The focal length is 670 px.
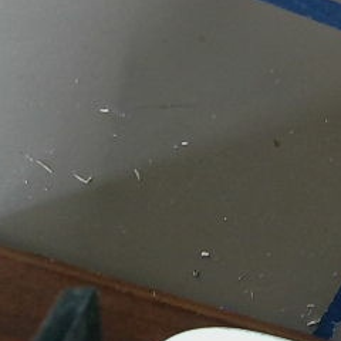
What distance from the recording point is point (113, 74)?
276mm

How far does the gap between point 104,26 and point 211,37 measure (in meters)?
0.043

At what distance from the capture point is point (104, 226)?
12.57 inches

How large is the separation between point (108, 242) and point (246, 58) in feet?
0.382

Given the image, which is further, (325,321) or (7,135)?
(325,321)

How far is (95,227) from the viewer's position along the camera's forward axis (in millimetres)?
321

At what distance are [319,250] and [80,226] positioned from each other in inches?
4.42

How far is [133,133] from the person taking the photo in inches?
11.37

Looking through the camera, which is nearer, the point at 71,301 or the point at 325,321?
the point at 71,301

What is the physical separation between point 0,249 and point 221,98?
0.135m

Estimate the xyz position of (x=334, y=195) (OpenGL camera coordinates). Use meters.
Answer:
(0.072, -0.011, -0.285)

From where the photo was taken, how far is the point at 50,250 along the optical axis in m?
0.333

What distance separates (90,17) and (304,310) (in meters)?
0.172

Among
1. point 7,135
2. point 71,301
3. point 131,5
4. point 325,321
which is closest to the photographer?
point 71,301

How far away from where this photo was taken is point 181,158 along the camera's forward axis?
0.954 ft

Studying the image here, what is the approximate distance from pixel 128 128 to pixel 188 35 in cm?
5.1

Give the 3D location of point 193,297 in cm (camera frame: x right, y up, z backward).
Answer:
(1.2, -6.3, -33.2)

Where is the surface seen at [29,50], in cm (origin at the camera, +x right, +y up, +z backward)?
(-5.7, 4.9, -27.7)

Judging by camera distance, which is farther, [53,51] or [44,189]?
[44,189]

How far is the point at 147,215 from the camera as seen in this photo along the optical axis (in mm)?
311

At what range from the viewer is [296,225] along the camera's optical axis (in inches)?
11.72

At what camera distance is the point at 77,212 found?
318mm

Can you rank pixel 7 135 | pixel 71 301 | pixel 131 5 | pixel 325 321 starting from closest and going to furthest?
pixel 71 301 < pixel 131 5 < pixel 7 135 < pixel 325 321
